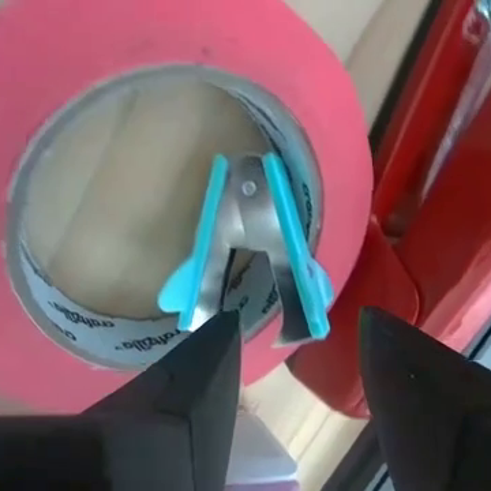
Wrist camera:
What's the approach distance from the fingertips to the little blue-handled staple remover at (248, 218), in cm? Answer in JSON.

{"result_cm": 1.4}

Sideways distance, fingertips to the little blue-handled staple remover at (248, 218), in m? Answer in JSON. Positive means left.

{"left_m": 0.014}

